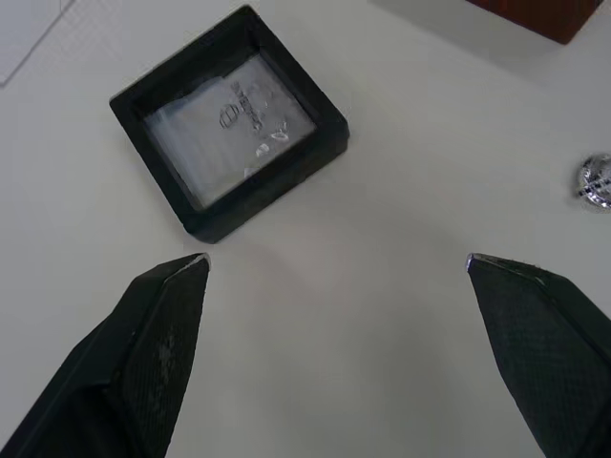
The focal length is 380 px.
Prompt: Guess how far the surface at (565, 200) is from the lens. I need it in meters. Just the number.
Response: 0.130

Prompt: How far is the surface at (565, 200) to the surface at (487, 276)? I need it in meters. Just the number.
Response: 0.065

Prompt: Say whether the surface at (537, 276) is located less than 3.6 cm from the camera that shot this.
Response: Nope.

